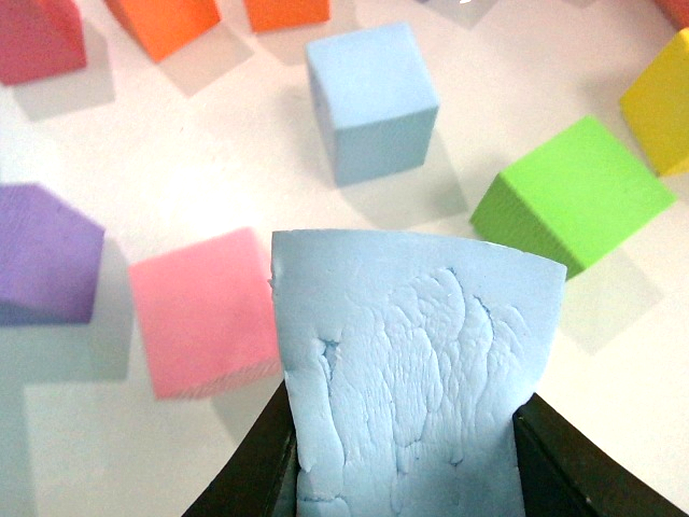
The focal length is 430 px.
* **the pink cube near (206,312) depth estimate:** 186 mm
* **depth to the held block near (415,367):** 76 mm
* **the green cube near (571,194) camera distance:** 203 mm
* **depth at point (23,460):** 227 mm
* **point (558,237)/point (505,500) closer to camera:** Point (505,500)
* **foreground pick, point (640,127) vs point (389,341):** Point (389,341)
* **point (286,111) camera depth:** 297 mm
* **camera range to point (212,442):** 228 mm
